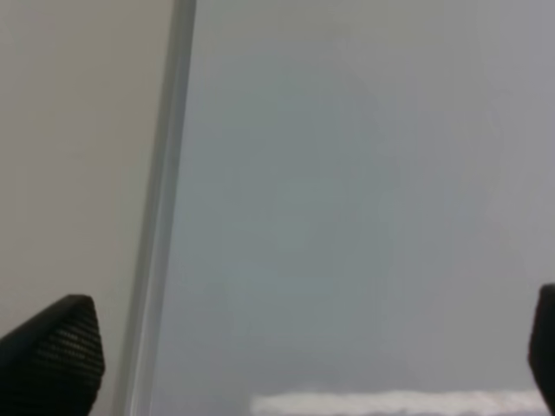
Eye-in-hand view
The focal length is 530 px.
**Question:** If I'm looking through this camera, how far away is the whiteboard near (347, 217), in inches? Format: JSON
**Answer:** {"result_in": 15.4}

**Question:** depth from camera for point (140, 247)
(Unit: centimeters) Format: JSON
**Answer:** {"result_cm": 37.9}

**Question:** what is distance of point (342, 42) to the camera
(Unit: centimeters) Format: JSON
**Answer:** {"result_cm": 48.4}

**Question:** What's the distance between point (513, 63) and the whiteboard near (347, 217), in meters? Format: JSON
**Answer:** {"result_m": 0.219}

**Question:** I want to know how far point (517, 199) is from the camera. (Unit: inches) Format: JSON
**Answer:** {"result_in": 15.7}

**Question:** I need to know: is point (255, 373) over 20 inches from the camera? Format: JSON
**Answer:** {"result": false}

